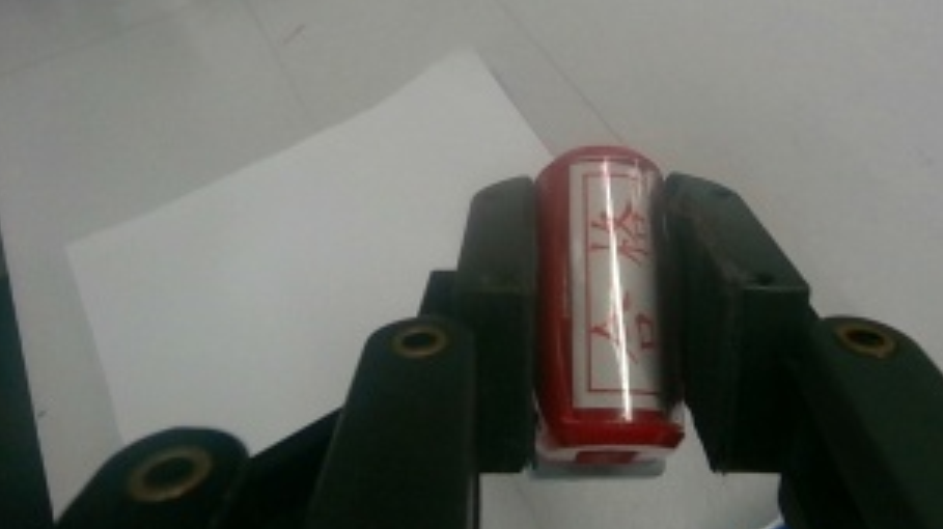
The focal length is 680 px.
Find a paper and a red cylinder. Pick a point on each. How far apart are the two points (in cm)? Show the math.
Paper: pixel (241, 287), depth ≈ 21.1 cm
Red cylinder: pixel (608, 381), depth ≈ 8.7 cm
Difference in the image plane ≈ 10.2 cm
Depth difference = 21.1 - 8.7 = 12.4 cm
Straight-line distance = sqrt(difference in the image plane^2 + depth difference^2) = sqrt(10.2^2 + 12.4^2) = 16.1 cm
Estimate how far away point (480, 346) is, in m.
0.08
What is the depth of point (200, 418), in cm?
18.8
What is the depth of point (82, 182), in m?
0.23
